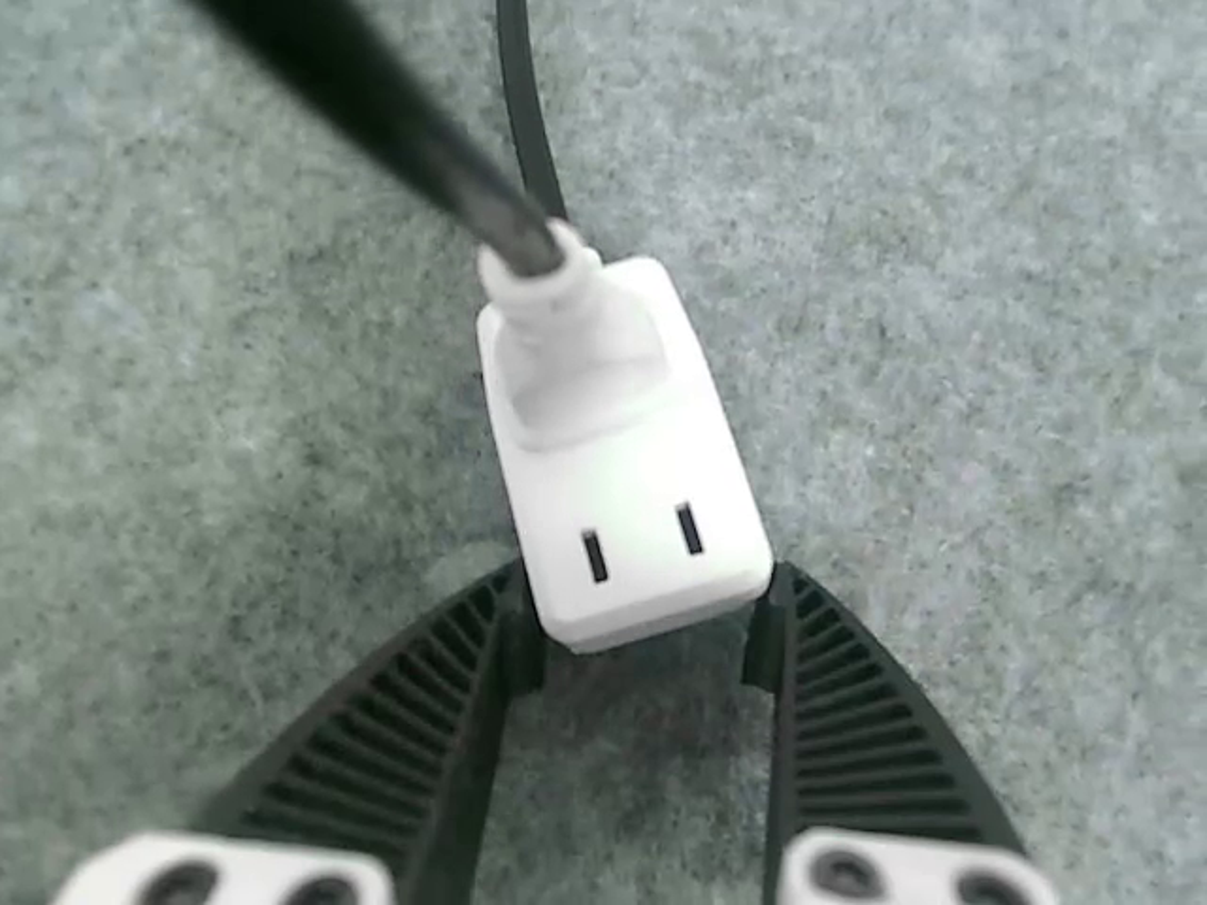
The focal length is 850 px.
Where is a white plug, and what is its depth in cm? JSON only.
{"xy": [638, 526], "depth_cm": 10.3}
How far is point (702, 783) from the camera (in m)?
0.122
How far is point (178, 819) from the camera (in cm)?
11.3
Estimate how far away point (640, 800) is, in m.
0.120
